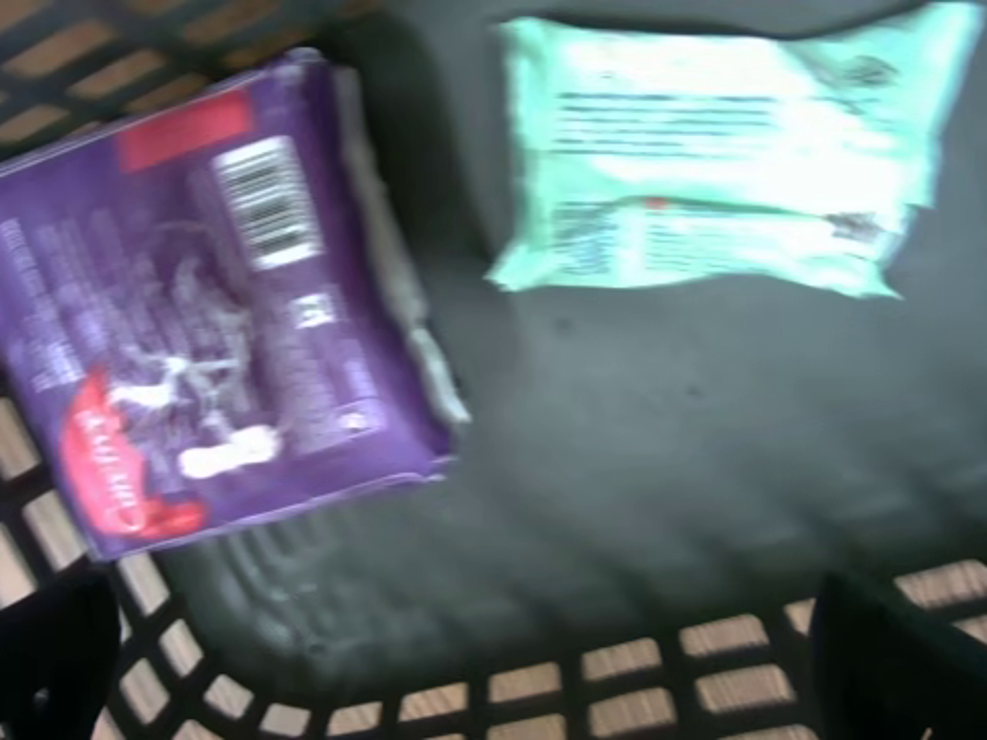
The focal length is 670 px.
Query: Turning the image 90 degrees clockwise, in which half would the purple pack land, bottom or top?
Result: top
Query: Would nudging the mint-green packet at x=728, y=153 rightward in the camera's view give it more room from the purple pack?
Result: yes
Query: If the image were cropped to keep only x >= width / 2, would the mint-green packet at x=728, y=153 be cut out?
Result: no
